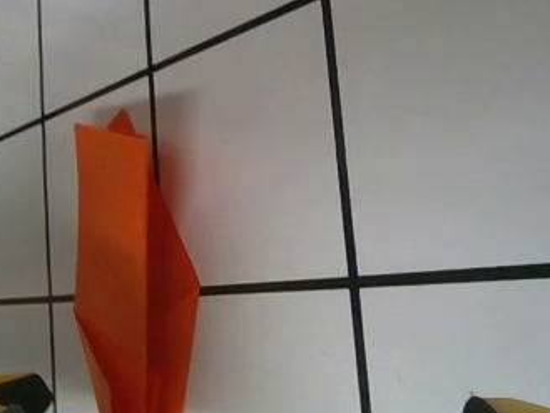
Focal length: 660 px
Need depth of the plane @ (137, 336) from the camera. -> I'd estimate 27 cm.
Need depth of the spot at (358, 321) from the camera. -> I'd say 22 cm.
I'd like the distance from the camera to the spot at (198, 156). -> Roughly 27 cm from the viewpoint.
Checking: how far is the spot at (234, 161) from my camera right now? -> I'd estimate 26 cm.
